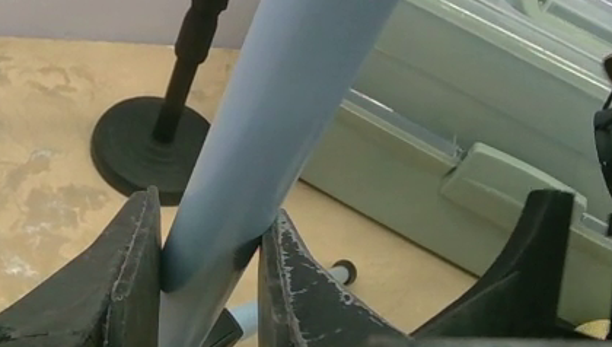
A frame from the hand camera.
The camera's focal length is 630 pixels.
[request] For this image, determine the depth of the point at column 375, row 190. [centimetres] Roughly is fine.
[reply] 53 centimetres
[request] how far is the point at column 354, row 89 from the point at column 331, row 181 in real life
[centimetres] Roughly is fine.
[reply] 9 centimetres
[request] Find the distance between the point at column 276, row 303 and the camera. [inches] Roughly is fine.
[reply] 4 inches
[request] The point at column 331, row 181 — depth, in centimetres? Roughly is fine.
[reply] 55 centimetres
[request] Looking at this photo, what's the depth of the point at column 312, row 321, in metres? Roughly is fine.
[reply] 0.08 metres
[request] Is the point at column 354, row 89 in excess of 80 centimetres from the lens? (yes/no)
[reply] no
